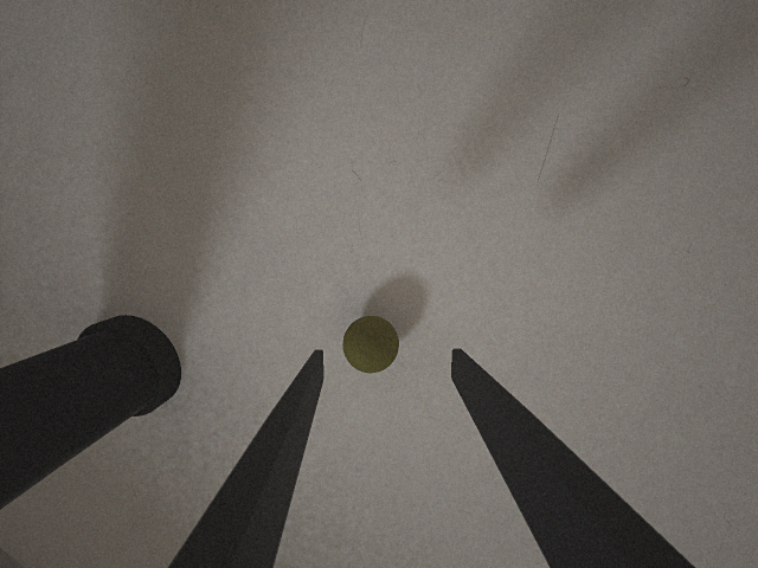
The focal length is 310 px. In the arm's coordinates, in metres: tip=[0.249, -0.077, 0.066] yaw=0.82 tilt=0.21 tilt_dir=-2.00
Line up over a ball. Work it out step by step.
Ball: at (371, 344)
Going straight down, the gripper lands at: (402, 310)
Gap right in the image: about -0.016 m
Gap up in the image: about -0.011 m
Image right, in the arm's axes = (cos(yaw), sin(yaw)) = (cos(0.82), sin(0.82)) = (0.682, 0.731)
Image up, in the arm's axes = (-sin(yaw), cos(yaw)) = (-0.731, 0.682)
Move = gap right * image right + gap up * image up = -0.016 * (0.682, 0.731) + (-0.011) * (-0.731, 0.682) = (-0.003, -0.019) m
Target = tip + move = (0.249, -0.077) + (-0.003, -0.019) = (0.246, -0.096) m
Length of the move = sqrt((-0.003)^2 + (-0.019)^2) = 0.019 m
Lined up before the move (within 0.02 m)? 0.019 < 0.02, so yes
